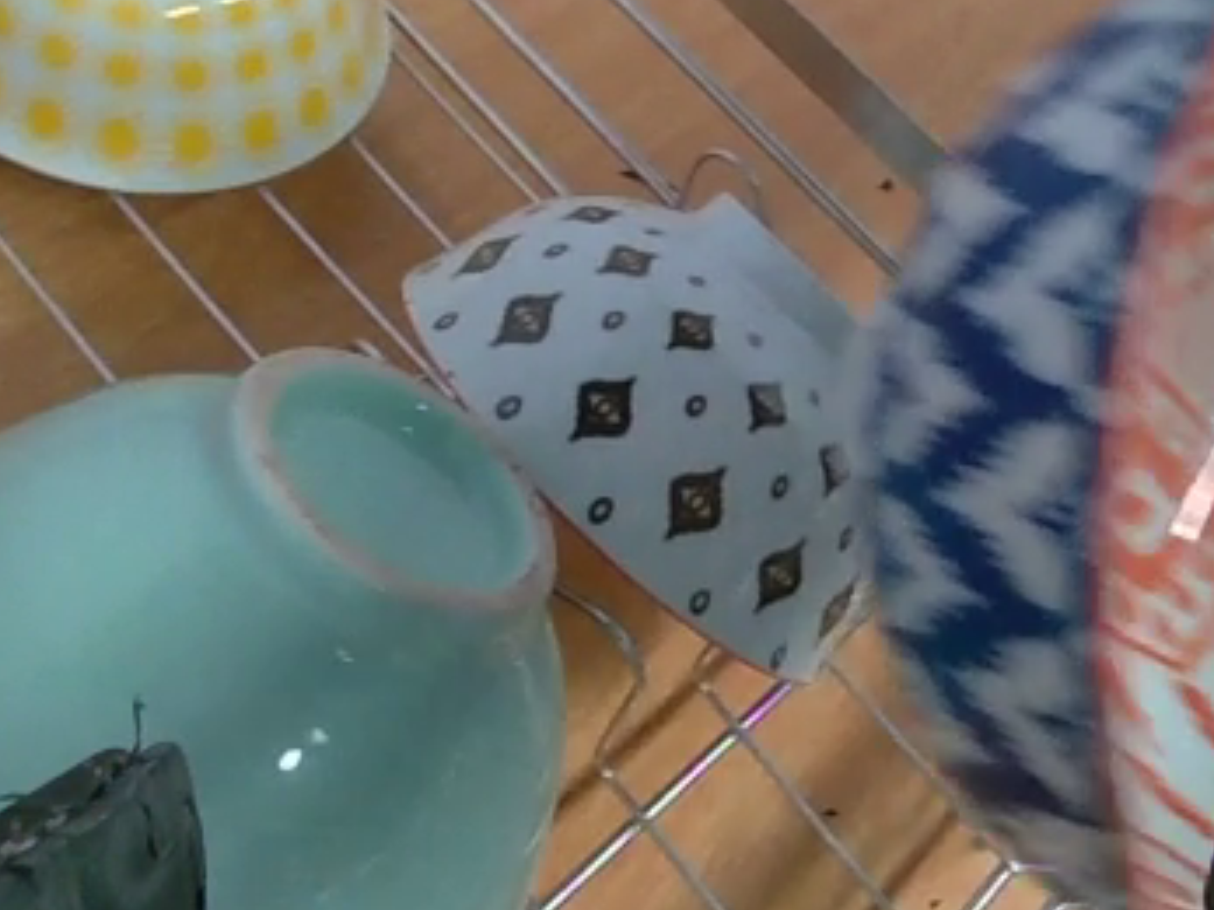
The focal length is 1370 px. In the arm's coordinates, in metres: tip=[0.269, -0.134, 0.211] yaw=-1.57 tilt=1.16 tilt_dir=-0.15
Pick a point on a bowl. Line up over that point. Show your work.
Bowl: at (134, 5)
Going straight down, the gripper lands: below the image
Gap right in the image ~ -0.092 m
Gap up in the image ~ 0.217 m
Image right, in the arm's axes = (cos(yaw), sin(yaw)) = (cos(-1.57), sin(-1.57)) = (0.001, -1.000)
Image up, in the arm's axes = (-sin(yaw), cos(yaw)) = (1.000, 0.001)
Move = gap right * image right + gap up * image up = -0.092 * (0.001, -1.000) + 0.217 * (1.000, 0.001) = (0.217, 0.092) m
Target = tip + move = (0.269, -0.134) + (0.217, 0.092) = (0.486, -0.042) m
Distance to move = sqrt(0.217**2 + 0.092**2) = 0.236 m
Already lined up (within 0.02 m)? 0.236 >= 0.02, so no
